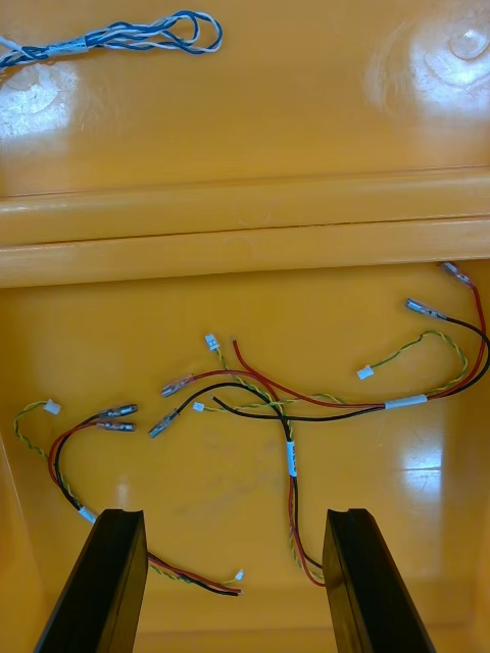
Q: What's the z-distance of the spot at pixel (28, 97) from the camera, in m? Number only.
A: 0.186
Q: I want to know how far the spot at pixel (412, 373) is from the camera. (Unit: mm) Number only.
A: 228
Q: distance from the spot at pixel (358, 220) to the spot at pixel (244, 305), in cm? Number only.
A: 8.8
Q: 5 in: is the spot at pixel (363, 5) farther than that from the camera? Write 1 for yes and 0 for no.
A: 1
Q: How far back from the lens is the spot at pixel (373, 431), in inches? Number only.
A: 9.4
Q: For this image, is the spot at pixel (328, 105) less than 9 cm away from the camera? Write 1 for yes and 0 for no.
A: 0
